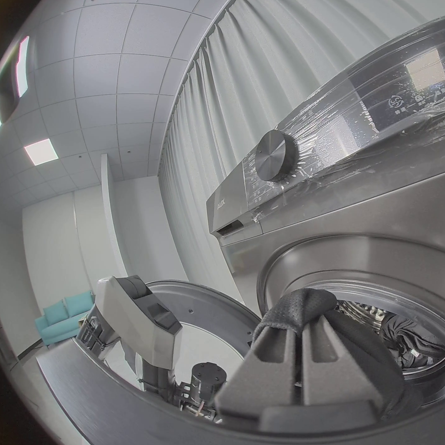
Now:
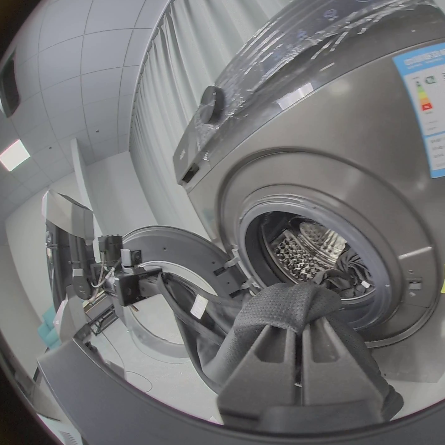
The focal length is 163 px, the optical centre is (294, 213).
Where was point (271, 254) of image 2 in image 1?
hidden
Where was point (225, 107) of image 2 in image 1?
[299, 163]
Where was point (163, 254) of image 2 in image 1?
[189, 316]
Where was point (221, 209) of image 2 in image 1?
[265, 277]
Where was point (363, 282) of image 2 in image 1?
[412, 351]
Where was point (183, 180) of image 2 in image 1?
[219, 232]
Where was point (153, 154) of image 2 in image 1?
[182, 185]
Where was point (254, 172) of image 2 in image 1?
[328, 251]
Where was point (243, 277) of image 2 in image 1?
hidden
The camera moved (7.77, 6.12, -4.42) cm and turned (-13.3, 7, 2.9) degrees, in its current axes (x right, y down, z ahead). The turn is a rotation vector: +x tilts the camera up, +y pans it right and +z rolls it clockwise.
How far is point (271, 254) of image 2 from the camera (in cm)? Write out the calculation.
Same point in image 1: hidden, so can't triangulate
Depth by eye ≈ 44.5 cm
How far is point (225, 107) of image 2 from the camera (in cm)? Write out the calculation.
Same point in image 1: (299, 163)
Lens distortion: too large to triangulate
Depth by eye ≈ 19.2 cm
